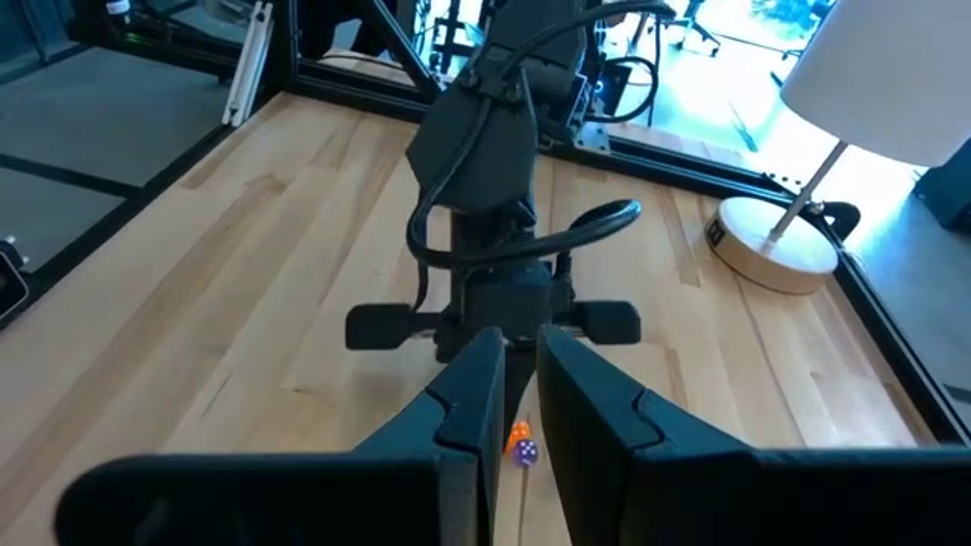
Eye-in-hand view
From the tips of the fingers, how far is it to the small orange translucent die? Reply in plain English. It measures 25.5 cm.
